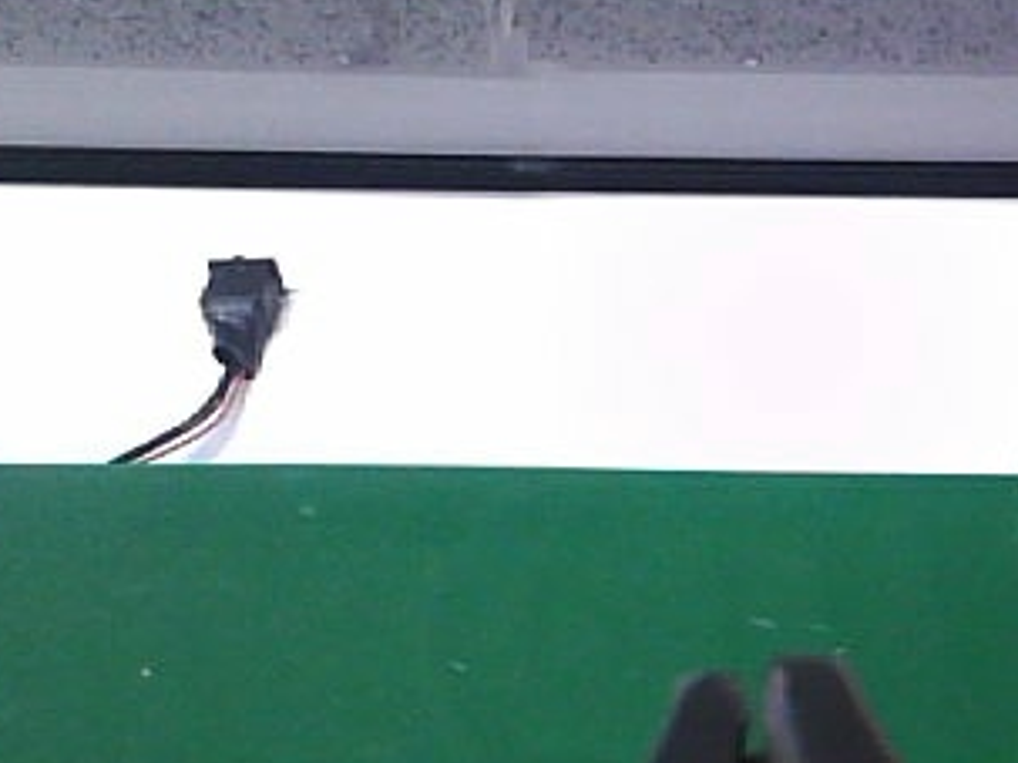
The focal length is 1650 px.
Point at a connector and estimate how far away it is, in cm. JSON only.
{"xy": [243, 294], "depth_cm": 49.0}
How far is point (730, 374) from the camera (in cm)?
48.1
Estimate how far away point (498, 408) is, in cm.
47.5
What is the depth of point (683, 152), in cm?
53.8
